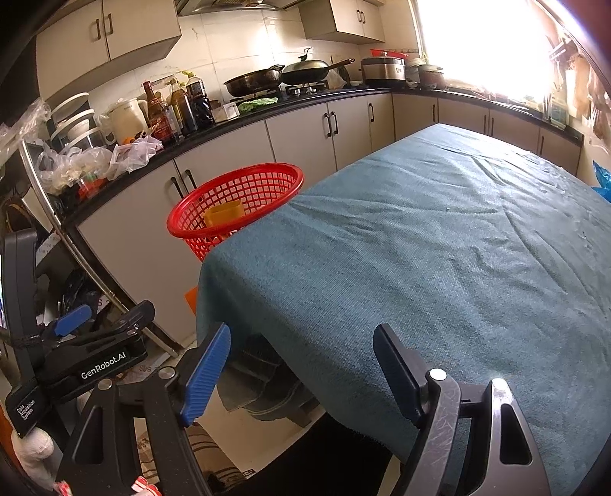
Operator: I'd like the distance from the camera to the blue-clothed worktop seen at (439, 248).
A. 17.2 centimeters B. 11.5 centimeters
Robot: A
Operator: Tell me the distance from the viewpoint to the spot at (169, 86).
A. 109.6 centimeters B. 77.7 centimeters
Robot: B
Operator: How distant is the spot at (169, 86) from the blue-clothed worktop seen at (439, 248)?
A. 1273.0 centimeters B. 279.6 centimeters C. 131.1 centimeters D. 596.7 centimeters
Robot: C
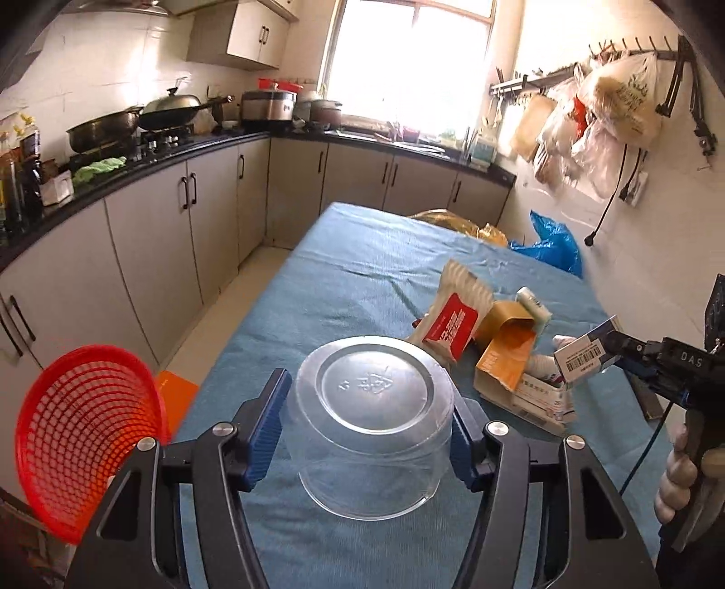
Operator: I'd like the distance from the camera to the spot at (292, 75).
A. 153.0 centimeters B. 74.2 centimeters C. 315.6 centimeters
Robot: A
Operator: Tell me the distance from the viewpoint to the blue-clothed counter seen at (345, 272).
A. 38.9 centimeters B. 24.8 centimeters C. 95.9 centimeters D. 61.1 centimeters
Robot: A
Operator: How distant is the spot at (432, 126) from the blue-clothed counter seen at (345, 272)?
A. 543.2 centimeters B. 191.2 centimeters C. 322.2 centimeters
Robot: B
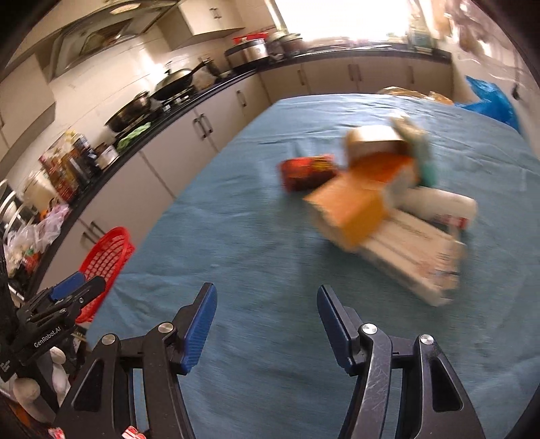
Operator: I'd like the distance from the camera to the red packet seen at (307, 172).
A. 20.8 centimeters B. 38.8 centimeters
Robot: A
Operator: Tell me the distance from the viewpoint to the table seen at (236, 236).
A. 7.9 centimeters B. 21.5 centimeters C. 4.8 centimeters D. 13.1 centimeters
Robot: B
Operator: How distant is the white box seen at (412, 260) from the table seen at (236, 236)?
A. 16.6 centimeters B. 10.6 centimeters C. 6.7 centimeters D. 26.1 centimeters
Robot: A
